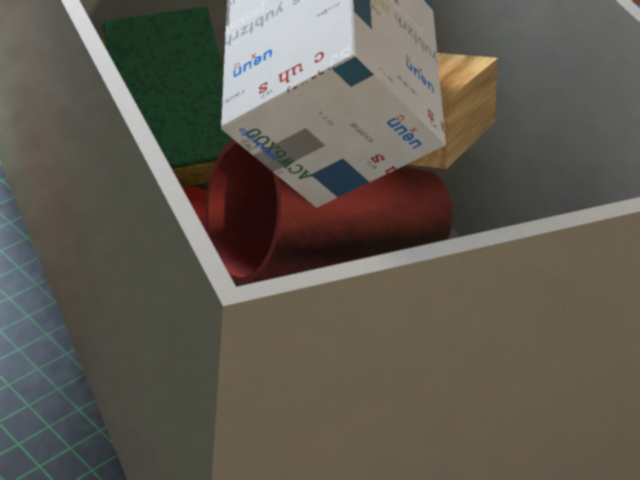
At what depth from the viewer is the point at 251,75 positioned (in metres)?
0.55

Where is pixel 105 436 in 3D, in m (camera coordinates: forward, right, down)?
(0.670, -0.111, 0.102)

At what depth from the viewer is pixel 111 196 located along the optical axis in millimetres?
557

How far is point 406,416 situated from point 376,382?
3.1 cm

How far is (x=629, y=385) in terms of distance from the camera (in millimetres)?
576

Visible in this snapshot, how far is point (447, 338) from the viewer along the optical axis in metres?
0.50

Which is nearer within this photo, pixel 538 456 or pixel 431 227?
pixel 538 456

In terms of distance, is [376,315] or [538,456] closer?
[376,315]

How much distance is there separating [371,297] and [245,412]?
0.06 metres

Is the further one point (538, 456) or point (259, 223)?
point (259, 223)

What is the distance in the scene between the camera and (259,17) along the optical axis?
565 mm

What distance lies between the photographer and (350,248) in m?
0.60

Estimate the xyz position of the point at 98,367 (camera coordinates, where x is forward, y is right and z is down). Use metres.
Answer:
(0.661, -0.113, 0.065)

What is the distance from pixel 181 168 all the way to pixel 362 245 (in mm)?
153

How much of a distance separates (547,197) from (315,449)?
0.26 m

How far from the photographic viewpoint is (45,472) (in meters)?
0.65

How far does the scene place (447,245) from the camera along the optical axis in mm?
470

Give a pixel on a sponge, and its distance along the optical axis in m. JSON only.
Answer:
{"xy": [174, 85], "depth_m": 0.726}
